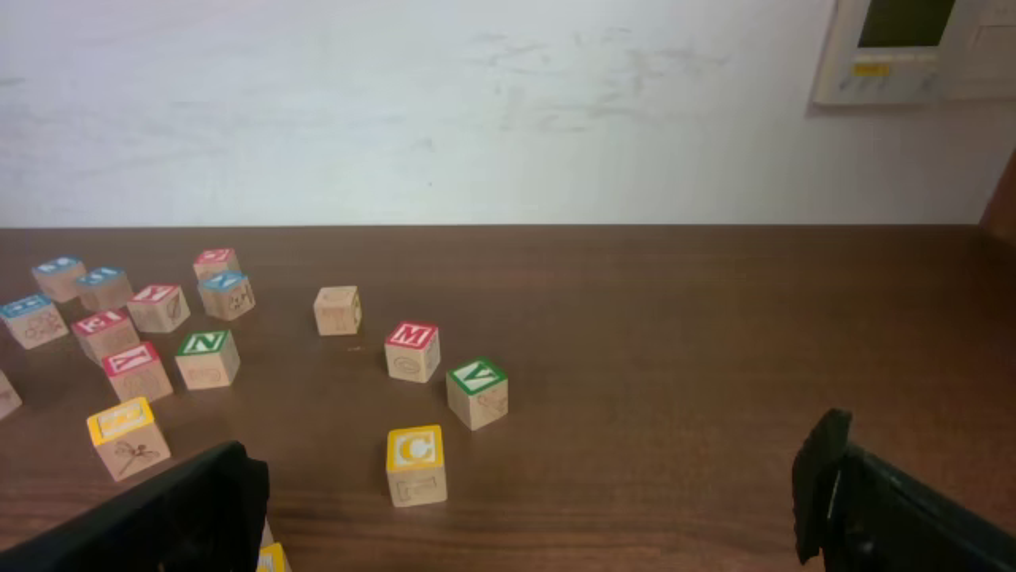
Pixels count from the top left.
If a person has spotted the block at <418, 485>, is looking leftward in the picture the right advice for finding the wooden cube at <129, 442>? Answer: Yes
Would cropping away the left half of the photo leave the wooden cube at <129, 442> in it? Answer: No
